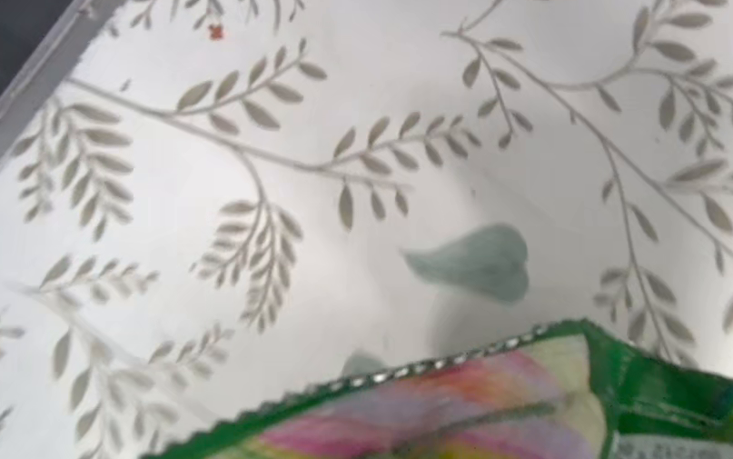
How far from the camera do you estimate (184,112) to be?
16.9cm

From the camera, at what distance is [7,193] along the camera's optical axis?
17.5 cm

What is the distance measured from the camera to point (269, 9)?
167 millimetres

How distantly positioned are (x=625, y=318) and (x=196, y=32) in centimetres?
12.9

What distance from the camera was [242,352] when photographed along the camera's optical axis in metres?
0.161

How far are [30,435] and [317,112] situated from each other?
0.106 m

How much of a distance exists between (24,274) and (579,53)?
151 mm

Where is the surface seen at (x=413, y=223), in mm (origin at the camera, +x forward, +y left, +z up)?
(156, -13, 1)

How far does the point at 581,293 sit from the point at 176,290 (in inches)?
4.05

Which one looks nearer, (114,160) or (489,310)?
(489,310)

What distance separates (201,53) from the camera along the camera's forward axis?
0.556 ft

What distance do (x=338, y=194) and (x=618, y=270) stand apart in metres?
0.073

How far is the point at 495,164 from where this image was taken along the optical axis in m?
0.153

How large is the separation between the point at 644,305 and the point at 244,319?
101 mm

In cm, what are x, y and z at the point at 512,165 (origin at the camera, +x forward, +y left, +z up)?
(15.2, -3.8, 1.5)

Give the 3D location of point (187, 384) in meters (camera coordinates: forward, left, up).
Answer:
(0.163, 0.044, -0.037)

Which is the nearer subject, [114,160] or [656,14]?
[656,14]

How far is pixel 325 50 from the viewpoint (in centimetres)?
16.4

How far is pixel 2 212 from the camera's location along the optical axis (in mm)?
175

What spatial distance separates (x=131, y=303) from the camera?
167 mm

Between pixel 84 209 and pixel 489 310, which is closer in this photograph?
pixel 489 310
